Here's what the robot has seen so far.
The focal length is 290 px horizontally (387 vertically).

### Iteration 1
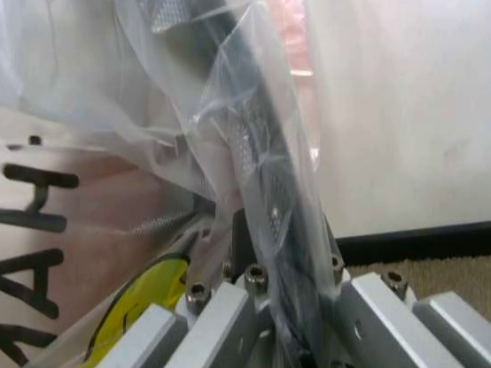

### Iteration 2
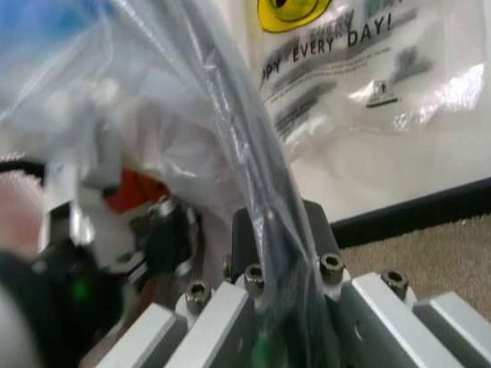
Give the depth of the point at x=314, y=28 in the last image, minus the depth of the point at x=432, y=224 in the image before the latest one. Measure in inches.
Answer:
-3.2 inches
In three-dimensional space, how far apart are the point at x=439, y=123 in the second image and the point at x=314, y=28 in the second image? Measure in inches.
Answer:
about 8.2 inches

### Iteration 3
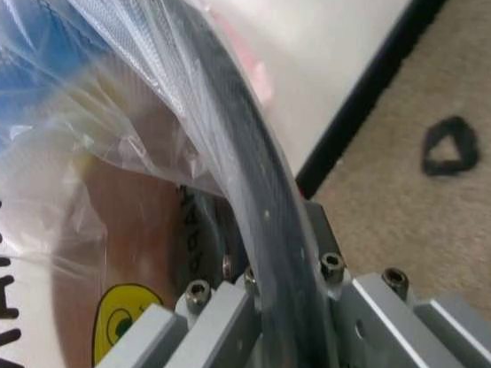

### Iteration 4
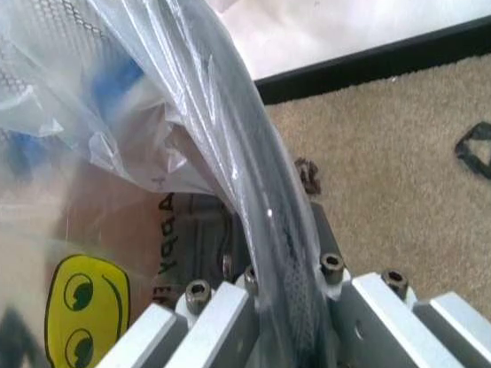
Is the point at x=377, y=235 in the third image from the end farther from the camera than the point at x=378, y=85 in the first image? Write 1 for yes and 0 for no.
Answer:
1
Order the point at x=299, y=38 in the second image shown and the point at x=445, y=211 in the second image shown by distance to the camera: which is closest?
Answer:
the point at x=299, y=38 in the second image shown
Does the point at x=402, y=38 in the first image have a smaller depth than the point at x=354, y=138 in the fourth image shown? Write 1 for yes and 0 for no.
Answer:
1
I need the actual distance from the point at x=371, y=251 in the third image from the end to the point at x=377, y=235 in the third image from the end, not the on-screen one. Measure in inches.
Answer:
about 0.9 inches
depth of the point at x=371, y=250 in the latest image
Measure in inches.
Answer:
about 15.6 inches
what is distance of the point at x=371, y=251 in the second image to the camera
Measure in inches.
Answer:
about 20.4 inches
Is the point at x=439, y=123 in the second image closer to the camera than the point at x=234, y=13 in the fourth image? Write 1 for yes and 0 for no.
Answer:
1
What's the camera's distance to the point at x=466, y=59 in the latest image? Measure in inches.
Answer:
about 17.7 inches
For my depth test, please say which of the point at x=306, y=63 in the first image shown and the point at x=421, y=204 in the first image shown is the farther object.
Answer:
the point at x=421, y=204 in the first image shown
